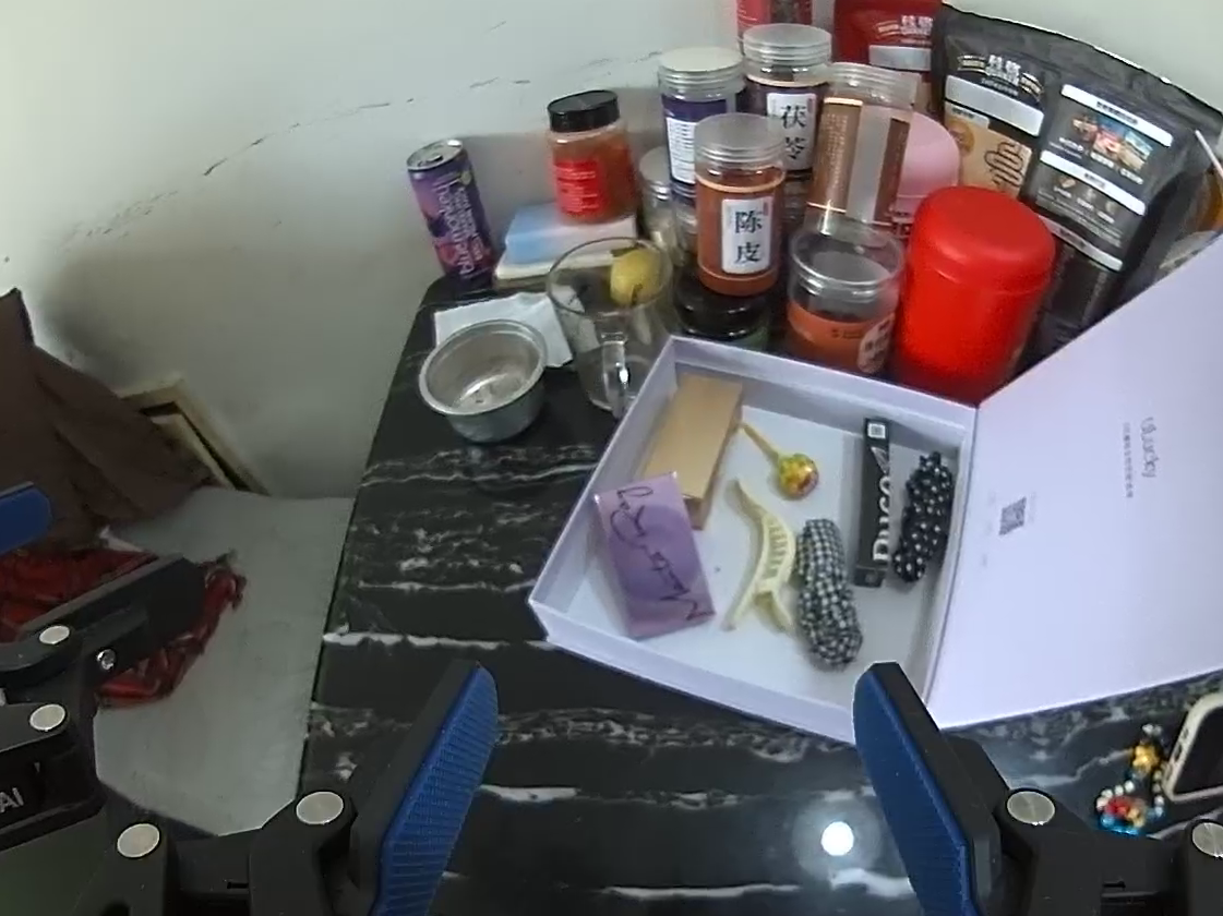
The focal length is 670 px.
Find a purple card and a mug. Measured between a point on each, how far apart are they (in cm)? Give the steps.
Purple card: at (644, 522), depth ~ 39.6 cm
Mug: at (613, 277), depth ~ 53.7 cm
Gap in the image plane ~ 19.9 cm
Depth gap = 53.7 - 39.6 = 14.1 cm
Straight-line distance = sqrt(gap in the image plane**2 + depth gap**2) = sqrt(19.9**2 + 14.1**2) = 24.4 cm
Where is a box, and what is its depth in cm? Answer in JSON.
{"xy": [1153, 518], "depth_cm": 22.6}
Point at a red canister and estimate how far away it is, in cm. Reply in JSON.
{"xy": [976, 252], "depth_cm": 37.2}
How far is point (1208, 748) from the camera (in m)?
0.287
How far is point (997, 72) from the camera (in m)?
0.385
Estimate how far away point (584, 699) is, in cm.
38.8
